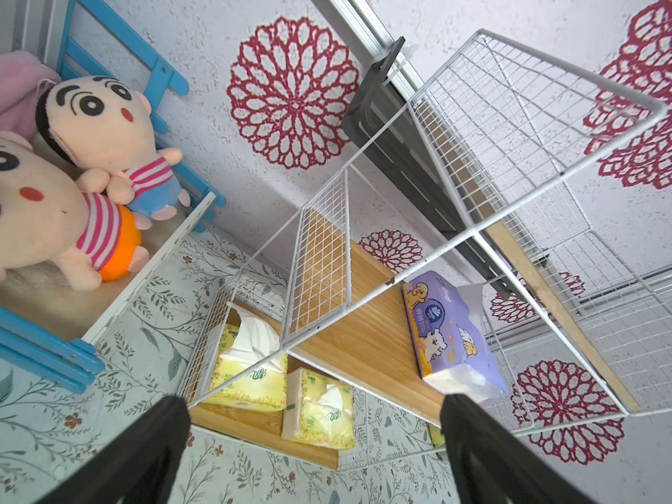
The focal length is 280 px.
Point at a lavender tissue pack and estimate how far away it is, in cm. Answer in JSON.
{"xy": [457, 363], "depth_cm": 30.9}
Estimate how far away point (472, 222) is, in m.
0.151
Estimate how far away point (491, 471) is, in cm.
7.3
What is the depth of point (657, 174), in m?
0.486
